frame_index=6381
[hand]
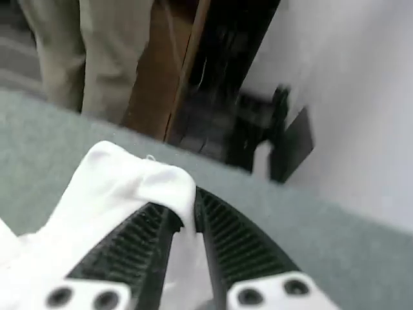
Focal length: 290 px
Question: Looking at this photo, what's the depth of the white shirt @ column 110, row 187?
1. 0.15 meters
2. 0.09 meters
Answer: 1

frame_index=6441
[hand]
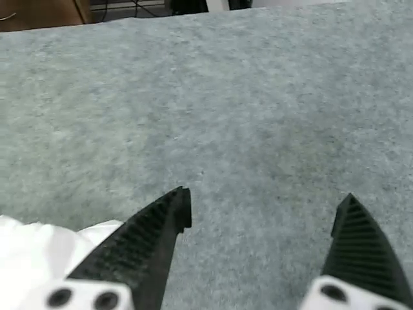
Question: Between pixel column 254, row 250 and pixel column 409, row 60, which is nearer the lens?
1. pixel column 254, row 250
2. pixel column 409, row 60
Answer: 1

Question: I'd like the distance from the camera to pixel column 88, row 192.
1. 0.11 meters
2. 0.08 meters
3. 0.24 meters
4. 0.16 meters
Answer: 3

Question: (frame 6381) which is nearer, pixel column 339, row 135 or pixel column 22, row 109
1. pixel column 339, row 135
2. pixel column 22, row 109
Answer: 2

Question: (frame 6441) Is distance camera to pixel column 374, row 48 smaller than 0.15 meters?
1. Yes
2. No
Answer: 2

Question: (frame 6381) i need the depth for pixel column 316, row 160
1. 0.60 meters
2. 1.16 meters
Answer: 2

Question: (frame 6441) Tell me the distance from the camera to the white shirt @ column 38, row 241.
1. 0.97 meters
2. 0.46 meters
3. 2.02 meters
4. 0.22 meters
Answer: 4

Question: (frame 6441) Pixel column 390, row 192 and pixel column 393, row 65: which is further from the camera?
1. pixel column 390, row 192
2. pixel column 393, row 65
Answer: 2

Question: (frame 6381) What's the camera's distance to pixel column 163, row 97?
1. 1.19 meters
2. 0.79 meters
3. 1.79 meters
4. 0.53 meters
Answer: 1

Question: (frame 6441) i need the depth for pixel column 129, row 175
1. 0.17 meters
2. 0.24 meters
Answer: 2

